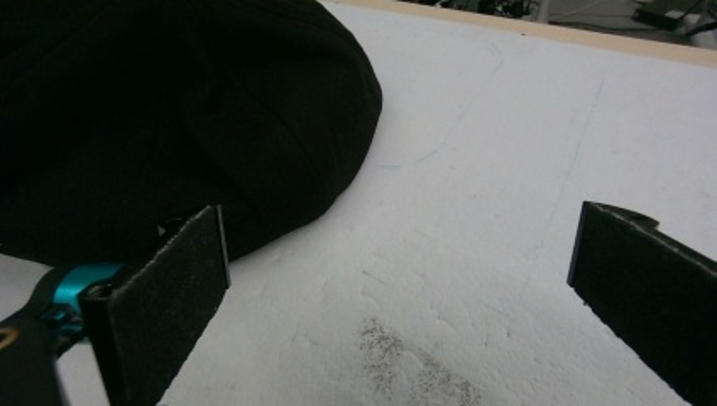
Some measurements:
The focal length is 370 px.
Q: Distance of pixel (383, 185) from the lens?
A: 20.4 cm.
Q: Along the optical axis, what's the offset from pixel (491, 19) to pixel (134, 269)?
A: -27.9 cm.
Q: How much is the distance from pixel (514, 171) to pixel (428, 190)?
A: 5.0 cm.
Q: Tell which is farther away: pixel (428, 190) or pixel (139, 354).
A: Pixel (428, 190).
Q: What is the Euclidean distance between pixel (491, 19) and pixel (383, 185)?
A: 23.9 cm.
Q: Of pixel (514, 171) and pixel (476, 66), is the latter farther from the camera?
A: Yes.
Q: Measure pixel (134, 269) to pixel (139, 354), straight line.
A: 1.4 cm.
